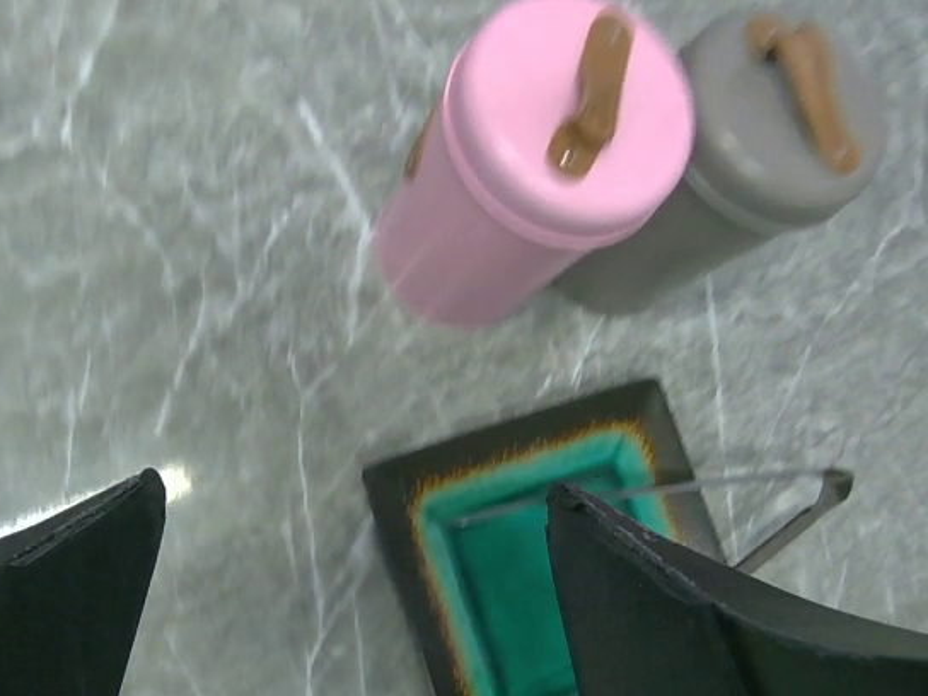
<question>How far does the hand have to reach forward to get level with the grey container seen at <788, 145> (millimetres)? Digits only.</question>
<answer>199</answer>
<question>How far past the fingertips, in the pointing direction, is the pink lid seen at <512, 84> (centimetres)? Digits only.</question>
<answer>19.1</answer>
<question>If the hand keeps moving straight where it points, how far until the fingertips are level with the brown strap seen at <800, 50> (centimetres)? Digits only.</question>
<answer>22.8</answer>
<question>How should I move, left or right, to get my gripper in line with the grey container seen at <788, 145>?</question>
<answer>right</answer>
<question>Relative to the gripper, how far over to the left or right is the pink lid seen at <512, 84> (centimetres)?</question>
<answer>5.7 right</answer>
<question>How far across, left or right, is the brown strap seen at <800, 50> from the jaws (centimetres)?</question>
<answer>18.7 right</answer>
